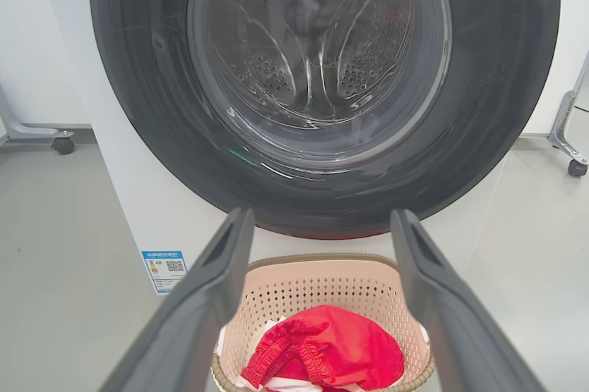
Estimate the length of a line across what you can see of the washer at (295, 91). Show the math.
Real span ≈ 50.0 cm
Edges: (82, 91), (540, 91)
Span in the image = 540 − 82 = 458 px
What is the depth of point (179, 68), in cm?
39.6
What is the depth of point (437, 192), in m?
0.421
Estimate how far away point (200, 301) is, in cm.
7.6
